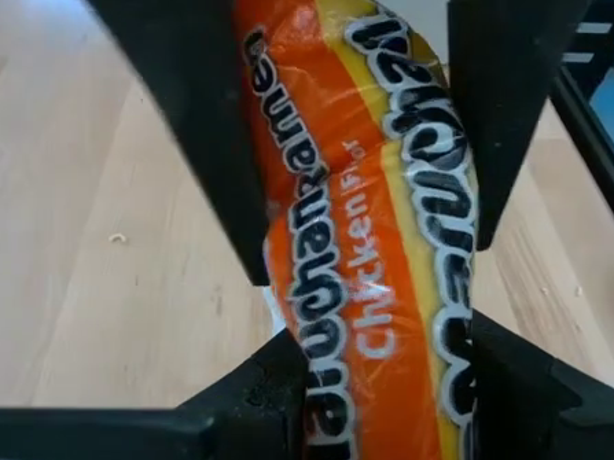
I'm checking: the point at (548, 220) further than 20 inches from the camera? No
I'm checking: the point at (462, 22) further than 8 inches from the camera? No
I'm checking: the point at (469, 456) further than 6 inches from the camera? No
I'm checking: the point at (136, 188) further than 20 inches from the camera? No
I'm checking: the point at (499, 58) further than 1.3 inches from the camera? Yes
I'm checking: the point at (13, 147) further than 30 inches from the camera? No
